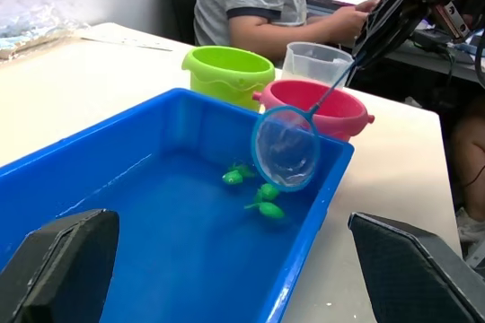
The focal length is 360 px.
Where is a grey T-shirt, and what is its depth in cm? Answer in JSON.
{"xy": [280, 4], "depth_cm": 83.6}
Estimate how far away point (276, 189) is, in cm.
31.1
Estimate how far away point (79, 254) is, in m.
0.07
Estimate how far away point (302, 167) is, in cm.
29.8
